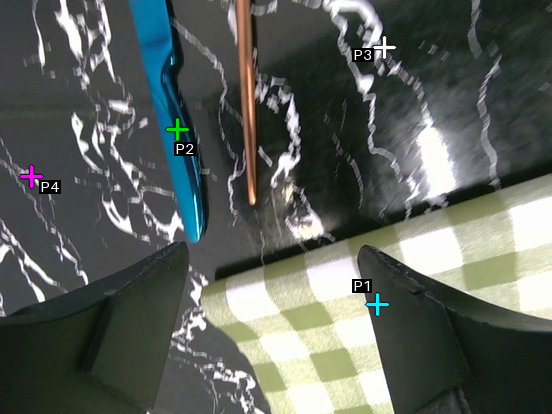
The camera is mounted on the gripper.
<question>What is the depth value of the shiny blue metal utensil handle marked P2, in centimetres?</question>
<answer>18.9</answer>
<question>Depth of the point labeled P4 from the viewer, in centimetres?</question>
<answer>22.1</answer>
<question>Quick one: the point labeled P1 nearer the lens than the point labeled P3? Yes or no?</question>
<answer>Yes</answer>
